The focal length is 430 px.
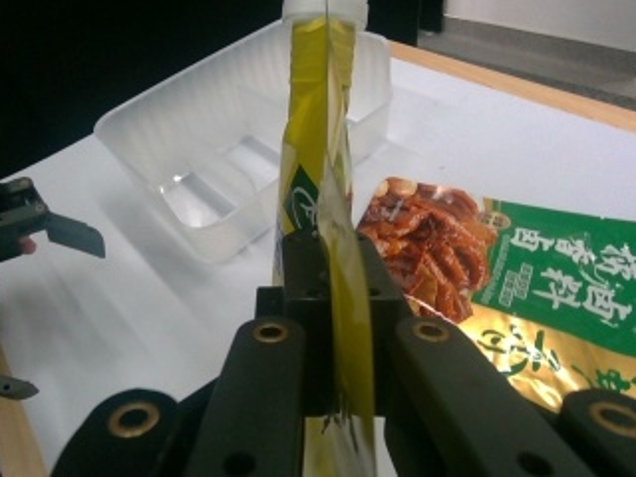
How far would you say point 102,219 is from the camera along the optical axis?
15.86 inches

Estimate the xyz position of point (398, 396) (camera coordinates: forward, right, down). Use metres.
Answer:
(0.072, 0.013, 0.026)

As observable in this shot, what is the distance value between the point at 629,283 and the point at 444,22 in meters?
1.887

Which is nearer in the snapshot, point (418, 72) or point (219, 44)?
point (418, 72)

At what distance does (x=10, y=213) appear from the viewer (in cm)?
25.9

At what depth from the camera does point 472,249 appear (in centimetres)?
30.9

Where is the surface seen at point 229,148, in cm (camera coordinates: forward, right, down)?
(44.4, -9.3, -9.4)

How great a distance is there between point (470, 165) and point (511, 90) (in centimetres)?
16.0

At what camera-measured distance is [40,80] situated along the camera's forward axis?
1.104 meters

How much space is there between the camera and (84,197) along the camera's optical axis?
429 mm

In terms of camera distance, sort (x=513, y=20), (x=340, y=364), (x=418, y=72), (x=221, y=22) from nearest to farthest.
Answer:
(x=340, y=364) → (x=418, y=72) → (x=221, y=22) → (x=513, y=20)

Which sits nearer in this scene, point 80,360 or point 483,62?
point 80,360

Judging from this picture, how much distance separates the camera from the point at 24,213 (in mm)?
261

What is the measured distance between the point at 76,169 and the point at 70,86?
2.931 ft

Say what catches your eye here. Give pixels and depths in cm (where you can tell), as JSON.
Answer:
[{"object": "packet", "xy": [551, 285], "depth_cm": 28.4}, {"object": "pouch", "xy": [320, 150]}]

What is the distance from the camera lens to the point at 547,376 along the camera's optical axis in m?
0.250

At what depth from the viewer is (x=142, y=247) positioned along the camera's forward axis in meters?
0.370

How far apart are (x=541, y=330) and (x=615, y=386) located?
4.3 cm
